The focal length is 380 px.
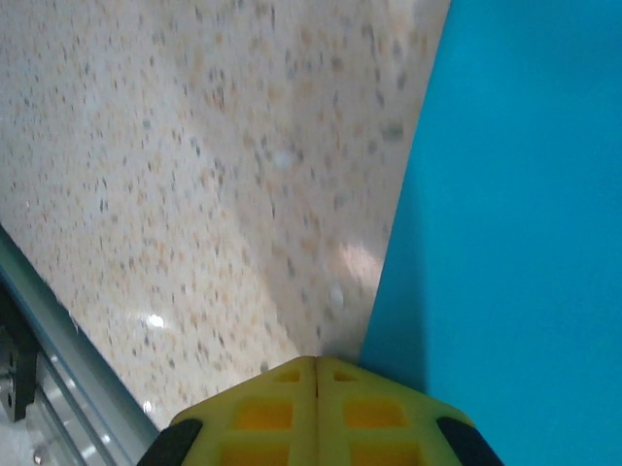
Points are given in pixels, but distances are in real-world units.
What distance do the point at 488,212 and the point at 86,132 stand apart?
15.7 centimetres

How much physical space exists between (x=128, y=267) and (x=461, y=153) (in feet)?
0.423

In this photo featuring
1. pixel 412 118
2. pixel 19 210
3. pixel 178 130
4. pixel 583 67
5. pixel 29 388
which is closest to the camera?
pixel 583 67

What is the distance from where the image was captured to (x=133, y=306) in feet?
0.485

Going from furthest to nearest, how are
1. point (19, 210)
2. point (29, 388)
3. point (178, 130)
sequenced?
point (29, 388), point (19, 210), point (178, 130)

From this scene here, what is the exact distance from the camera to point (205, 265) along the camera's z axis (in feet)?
0.384

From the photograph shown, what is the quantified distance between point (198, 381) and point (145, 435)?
2.27 inches

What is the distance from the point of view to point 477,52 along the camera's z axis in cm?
6.1

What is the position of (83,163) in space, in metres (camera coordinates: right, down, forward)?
(-0.097, -0.031, 0.160)

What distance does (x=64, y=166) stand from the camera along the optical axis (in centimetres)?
17.2

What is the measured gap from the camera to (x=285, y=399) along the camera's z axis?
0.235 ft

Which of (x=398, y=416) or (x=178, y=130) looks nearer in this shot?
(x=398, y=416)

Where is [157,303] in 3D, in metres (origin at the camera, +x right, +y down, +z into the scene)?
(-0.056, 0.024, 0.137)

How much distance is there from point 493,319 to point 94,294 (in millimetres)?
165

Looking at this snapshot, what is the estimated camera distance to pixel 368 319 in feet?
0.277

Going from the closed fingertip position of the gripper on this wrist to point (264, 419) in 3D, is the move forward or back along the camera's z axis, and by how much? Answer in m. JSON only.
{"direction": "back", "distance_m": 0.020}

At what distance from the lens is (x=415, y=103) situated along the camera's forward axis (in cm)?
7.2

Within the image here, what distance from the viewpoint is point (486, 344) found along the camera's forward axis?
0.217 feet

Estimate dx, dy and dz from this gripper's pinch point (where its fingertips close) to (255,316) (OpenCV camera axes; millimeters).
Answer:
(-17, -12, 13)

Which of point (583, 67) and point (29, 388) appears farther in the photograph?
point (29, 388)

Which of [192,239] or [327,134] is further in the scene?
[192,239]

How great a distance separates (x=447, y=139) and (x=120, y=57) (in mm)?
122

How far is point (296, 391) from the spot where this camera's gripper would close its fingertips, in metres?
0.021

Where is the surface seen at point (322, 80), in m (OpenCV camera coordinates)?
(0.002, -0.035, 0.084)

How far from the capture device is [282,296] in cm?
9.9

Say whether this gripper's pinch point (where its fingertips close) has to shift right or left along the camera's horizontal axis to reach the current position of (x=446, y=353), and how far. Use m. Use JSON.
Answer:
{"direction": "right", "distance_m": 0.024}

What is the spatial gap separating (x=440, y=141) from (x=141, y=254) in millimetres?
115
